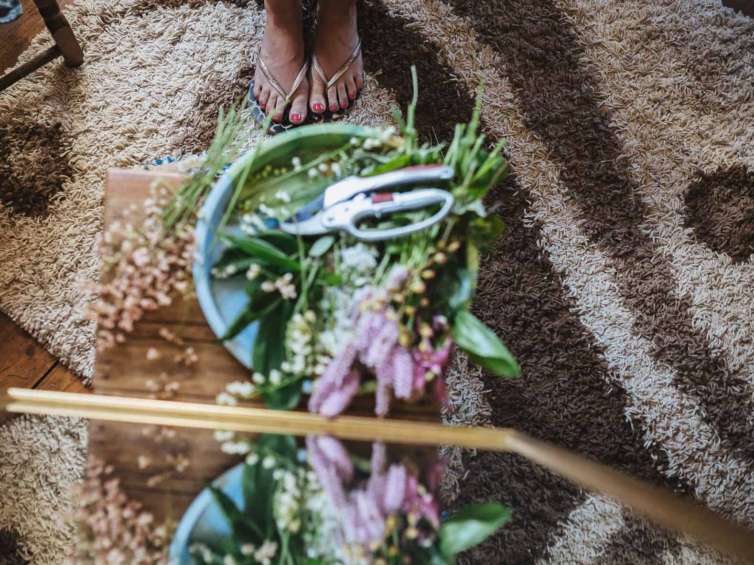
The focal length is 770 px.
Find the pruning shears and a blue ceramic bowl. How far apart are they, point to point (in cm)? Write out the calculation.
Pruning shears: at (374, 203), depth ≈ 82.0 cm
Blue ceramic bowl: at (215, 207), depth ≈ 85.5 cm
Gap across the image ≈ 17.1 cm
Depth gap = 85.5 − 82.0 = 3.5 cm
Straight-line distance = √(gap across the image² + depth gap²) = √(17.1² + 3.5²) = 17.5 cm
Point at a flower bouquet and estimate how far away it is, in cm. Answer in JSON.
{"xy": [355, 261], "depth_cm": 82.0}
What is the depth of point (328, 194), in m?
0.84
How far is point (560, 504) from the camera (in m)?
1.20
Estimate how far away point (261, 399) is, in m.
0.84
